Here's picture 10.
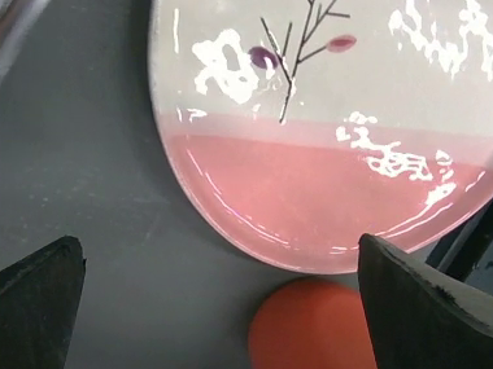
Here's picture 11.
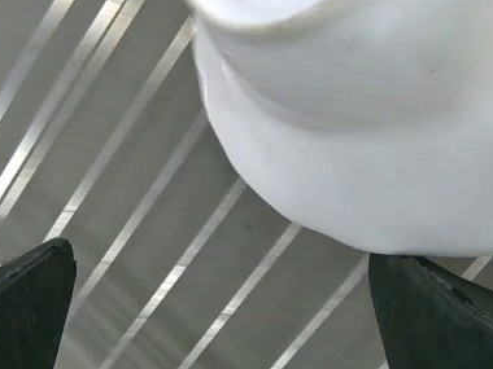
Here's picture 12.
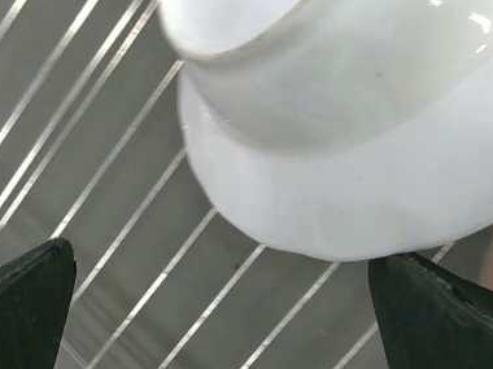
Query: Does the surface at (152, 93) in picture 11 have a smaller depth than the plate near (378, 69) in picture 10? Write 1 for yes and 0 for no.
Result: 0
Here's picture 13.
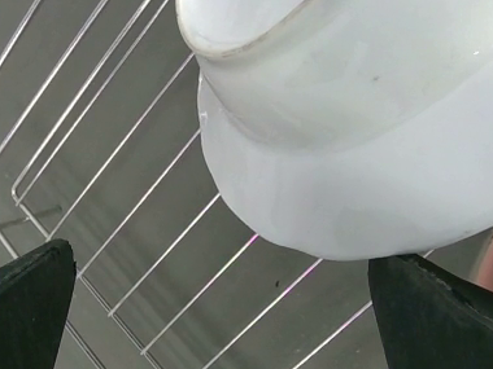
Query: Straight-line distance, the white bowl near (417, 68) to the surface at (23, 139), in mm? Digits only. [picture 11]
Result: 234
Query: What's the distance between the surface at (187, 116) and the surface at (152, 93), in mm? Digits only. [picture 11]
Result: 23
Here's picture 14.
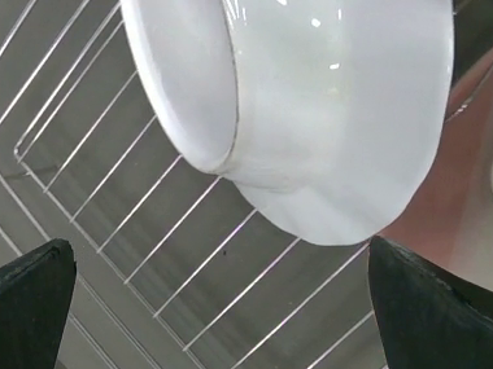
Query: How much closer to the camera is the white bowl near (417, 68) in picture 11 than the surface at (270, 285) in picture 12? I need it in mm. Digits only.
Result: 159
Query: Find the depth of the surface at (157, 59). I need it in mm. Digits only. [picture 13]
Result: 296
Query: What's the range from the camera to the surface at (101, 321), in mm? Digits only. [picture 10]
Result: 215
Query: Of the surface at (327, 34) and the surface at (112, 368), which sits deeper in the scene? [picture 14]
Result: surface at (112, 368)
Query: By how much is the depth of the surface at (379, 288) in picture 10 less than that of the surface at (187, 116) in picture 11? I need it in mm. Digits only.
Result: 115
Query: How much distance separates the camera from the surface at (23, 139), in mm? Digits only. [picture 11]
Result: 275
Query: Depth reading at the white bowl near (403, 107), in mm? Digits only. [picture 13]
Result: 113
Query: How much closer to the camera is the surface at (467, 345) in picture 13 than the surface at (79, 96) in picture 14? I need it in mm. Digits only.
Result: 277
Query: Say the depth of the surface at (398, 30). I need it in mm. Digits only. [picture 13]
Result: 105
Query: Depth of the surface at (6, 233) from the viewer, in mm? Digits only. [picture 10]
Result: 181
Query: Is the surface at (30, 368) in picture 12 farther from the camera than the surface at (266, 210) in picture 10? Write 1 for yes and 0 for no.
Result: 0
